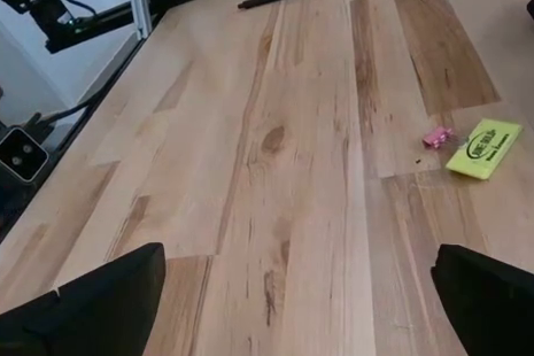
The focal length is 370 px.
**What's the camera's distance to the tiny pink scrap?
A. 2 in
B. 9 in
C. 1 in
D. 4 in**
B

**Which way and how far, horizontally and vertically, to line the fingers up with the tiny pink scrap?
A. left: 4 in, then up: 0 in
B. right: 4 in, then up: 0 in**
B

